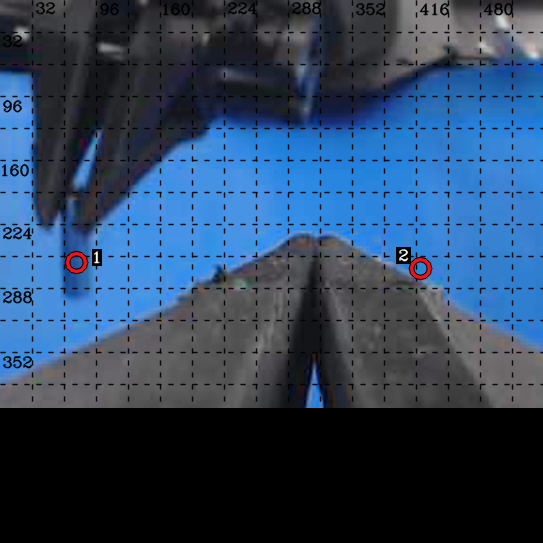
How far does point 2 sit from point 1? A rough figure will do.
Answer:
approx. 24 centimeters
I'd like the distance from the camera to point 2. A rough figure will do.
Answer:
approx. 63 centimeters
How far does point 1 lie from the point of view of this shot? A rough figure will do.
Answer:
approx. 44 centimeters
